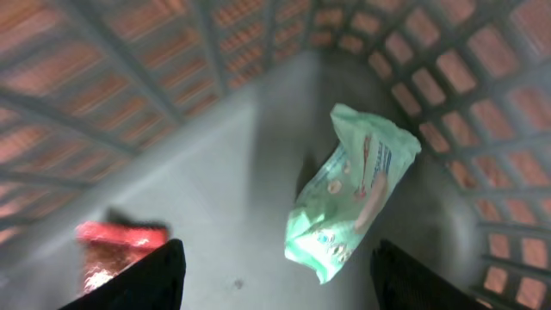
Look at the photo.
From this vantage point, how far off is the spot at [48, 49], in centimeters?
8.6 cm

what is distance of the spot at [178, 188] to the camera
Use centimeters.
19.5 cm

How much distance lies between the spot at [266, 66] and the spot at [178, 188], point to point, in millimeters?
104 mm

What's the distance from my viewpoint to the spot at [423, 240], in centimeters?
21.2 cm

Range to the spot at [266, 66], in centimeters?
19.3 cm

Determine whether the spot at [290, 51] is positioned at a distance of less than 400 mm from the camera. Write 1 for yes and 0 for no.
1

